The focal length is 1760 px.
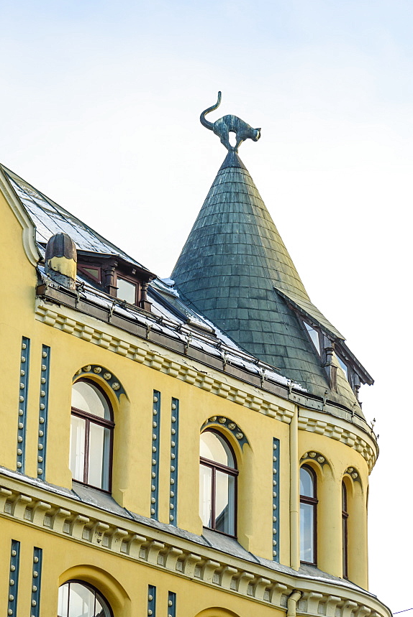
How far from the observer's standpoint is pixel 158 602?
1345 inches

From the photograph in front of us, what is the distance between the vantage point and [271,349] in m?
40.1

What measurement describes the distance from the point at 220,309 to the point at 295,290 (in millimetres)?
2168

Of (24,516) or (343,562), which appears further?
(343,562)

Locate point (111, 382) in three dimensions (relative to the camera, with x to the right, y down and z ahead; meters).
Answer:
(-1.90, 1.48, 35.13)

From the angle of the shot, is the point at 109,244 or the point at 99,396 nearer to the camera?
the point at 99,396

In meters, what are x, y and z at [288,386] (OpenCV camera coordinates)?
(1.81, 1.72, 38.69)

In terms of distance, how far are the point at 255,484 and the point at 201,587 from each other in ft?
9.84

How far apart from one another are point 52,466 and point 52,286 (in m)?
3.64

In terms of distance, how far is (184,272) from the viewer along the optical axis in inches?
1700

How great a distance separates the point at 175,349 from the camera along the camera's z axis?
36.4m

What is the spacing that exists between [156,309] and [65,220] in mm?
3922

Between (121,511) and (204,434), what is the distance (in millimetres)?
3627

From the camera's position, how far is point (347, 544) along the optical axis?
3908 cm

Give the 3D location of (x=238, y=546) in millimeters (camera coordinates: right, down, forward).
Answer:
(660, 4928, 36438)

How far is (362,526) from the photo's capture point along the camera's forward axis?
39364 millimetres

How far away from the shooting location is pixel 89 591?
33422 mm

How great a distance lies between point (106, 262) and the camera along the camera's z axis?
37196mm

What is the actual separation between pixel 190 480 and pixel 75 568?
3902mm

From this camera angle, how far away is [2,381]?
3290cm

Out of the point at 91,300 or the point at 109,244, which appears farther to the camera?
the point at 109,244
